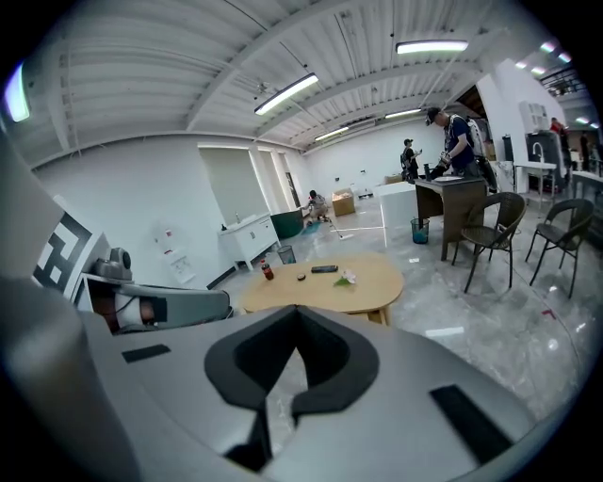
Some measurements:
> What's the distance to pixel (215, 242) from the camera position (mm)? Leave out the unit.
2320
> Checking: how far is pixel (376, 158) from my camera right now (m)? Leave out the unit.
4.487
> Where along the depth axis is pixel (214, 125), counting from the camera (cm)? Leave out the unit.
219.9
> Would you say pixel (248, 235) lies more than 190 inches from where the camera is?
No.
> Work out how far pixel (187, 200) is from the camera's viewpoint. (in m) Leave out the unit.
1.930
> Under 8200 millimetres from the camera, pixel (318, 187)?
Yes.
